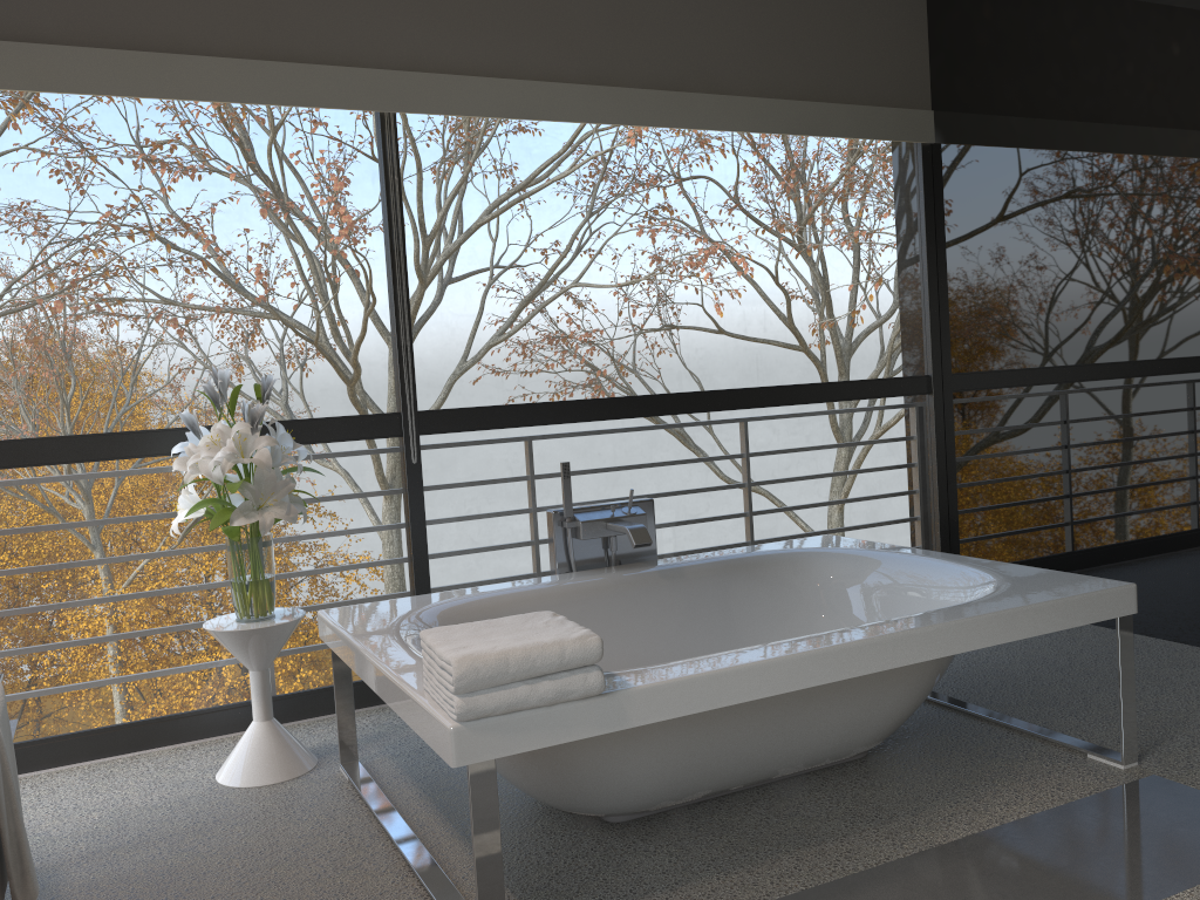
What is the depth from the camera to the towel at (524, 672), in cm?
218.0
